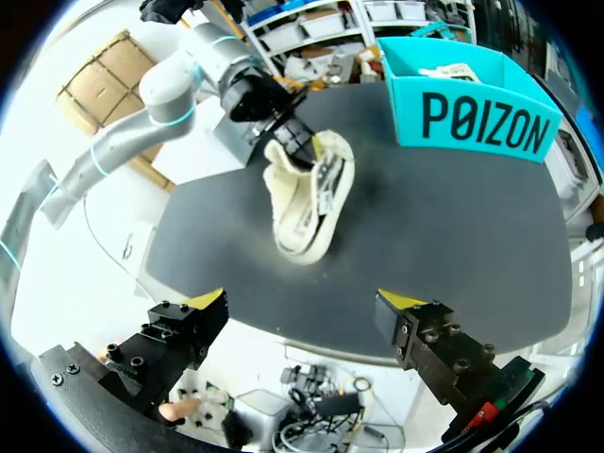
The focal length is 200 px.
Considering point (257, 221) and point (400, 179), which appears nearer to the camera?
point (400, 179)

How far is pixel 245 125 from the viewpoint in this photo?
0.497m

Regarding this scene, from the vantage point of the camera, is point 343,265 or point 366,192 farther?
point 366,192

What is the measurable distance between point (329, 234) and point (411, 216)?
0.135 metres

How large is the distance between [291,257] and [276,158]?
0.156 metres

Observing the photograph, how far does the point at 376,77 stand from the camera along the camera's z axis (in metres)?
1.343

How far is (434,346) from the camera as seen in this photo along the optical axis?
0.049 m

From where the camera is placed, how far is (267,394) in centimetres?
75.1

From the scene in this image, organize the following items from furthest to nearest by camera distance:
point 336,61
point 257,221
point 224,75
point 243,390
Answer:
point 336,61 > point 243,390 > point 257,221 > point 224,75

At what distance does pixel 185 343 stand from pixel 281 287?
271mm

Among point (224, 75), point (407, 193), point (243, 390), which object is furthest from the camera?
point (243, 390)

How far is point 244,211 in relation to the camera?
1.432 ft

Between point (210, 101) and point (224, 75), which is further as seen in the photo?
point (210, 101)

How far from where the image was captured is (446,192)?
271 mm

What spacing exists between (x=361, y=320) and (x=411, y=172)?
10.39 inches

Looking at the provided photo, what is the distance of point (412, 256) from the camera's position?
26.0cm

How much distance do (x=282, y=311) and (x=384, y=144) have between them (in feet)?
1.214

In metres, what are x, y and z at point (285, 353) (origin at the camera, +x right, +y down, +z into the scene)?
(-0.083, 0.656, 0.863)

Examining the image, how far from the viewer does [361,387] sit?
0.651 meters

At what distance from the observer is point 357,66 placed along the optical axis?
4.429 feet

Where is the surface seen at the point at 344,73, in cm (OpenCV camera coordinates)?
(37.0, -129.9, 132.9)

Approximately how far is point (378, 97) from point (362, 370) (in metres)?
1.034

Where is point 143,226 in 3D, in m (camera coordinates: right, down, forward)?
(-1.025, 0.016, 1.003)
